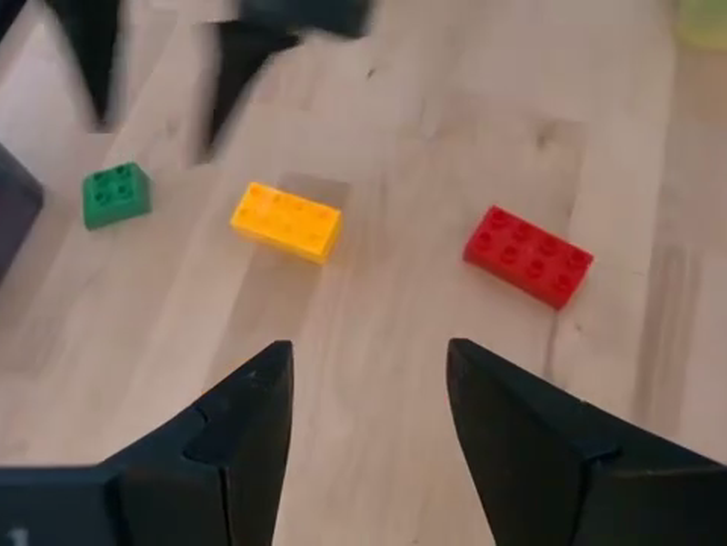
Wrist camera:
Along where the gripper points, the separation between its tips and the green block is 23.3 centimeters.
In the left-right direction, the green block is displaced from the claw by 15.2 centimeters to the left.
